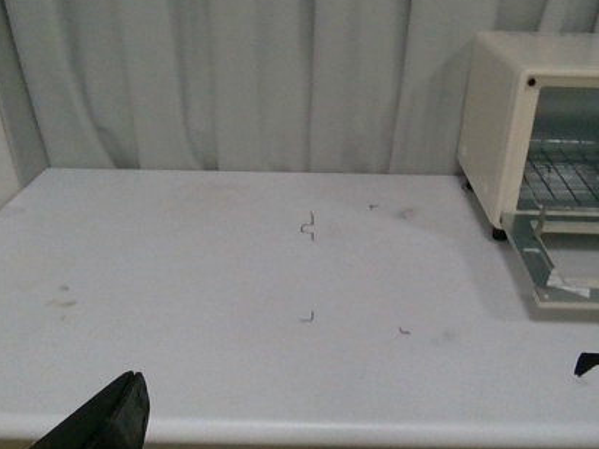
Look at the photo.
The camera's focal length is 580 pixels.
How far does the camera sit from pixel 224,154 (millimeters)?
About 821 mm from the camera.
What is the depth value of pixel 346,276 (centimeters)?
It's about 61.5 cm away.
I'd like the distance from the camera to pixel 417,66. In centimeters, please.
Looks like 73.6 cm.
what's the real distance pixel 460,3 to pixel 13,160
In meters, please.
I'd say 0.611 m.
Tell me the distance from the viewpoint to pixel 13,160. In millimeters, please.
Maybe 793 mm.
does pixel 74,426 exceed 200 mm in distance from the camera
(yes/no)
no
